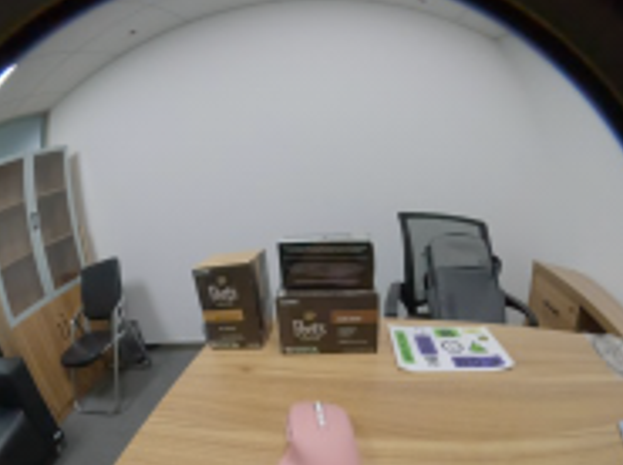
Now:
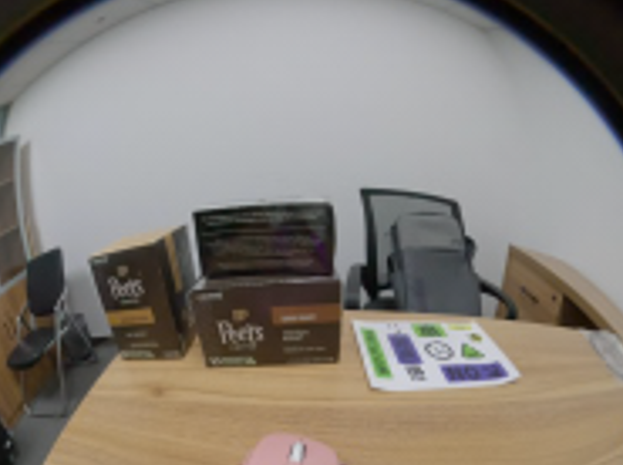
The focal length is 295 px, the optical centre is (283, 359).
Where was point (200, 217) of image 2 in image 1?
[283, 246]
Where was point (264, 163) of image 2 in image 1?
[311, 187]
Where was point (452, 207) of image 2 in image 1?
[480, 227]
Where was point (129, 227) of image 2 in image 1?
[185, 242]
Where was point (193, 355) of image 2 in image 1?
[270, 346]
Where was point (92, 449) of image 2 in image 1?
[195, 406]
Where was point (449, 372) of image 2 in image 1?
[458, 361]
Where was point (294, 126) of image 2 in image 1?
[337, 152]
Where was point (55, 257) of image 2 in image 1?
[112, 266]
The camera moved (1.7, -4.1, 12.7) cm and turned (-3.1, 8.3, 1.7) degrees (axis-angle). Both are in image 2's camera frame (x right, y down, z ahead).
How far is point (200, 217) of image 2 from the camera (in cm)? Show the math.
In image 1: (283, 246)
Lens distortion: too large to triangulate
Depth ≈ 24.6 cm
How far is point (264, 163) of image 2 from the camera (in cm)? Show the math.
In image 1: (311, 187)
Lens distortion: too large to triangulate
Depth ≈ 118.8 cm
